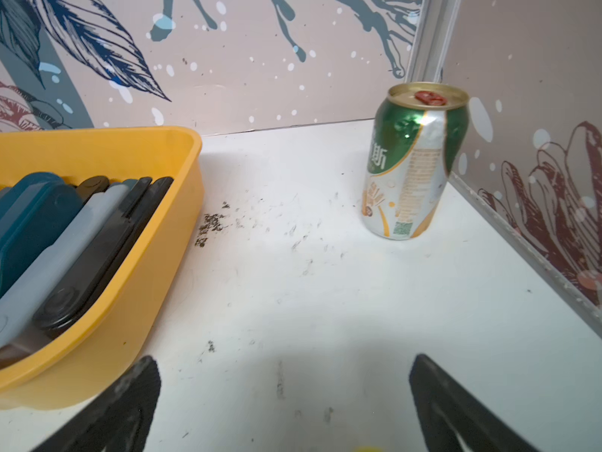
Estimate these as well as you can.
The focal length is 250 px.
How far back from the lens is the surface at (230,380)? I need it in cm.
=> 16.4 cm
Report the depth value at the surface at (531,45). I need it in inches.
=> 10.7 in
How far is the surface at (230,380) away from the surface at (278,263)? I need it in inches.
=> 3.8 in
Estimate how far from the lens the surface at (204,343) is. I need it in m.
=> 0.181 m
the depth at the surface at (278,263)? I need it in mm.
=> 231 mm
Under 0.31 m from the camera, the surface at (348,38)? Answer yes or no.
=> no
